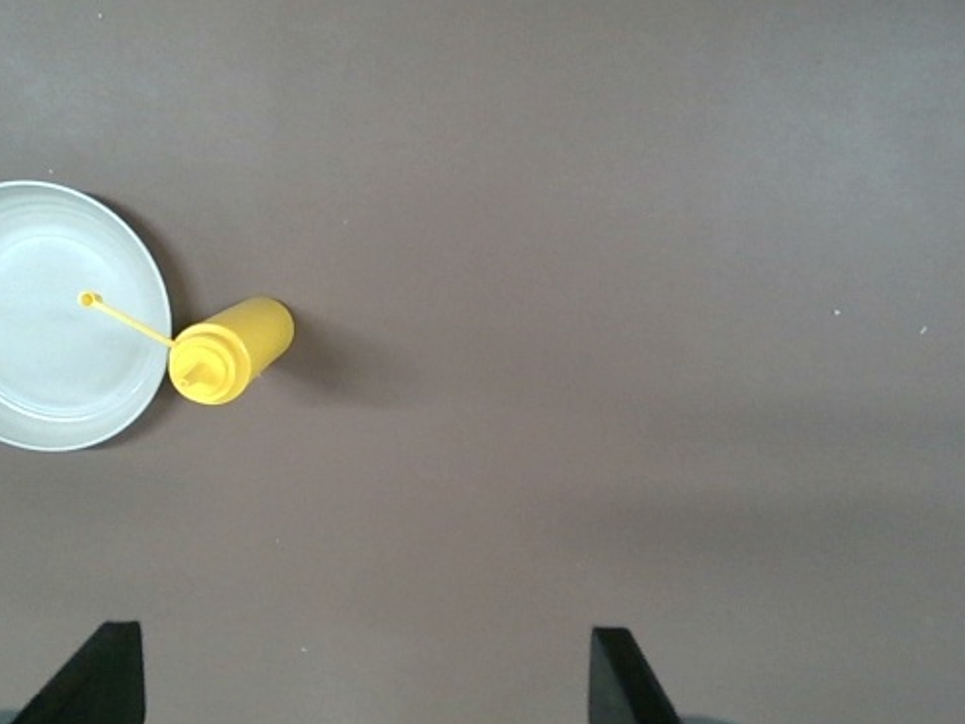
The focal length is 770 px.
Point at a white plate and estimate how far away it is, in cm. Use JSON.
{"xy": [30, 363], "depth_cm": 57.5}
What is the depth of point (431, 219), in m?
0.547
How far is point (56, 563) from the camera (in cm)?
61.2
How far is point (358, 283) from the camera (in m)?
0.558
